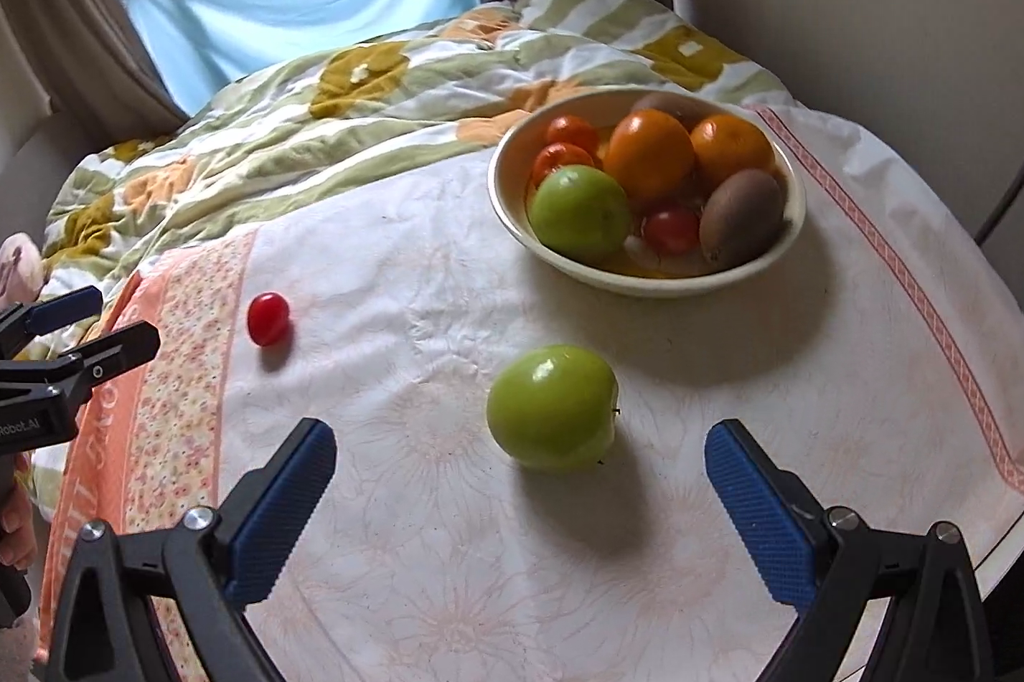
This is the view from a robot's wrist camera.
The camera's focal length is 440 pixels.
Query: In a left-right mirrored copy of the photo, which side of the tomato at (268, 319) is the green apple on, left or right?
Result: left
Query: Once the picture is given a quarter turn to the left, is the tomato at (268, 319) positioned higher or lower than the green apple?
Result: lower
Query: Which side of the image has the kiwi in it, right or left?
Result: right
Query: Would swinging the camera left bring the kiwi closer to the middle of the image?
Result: no
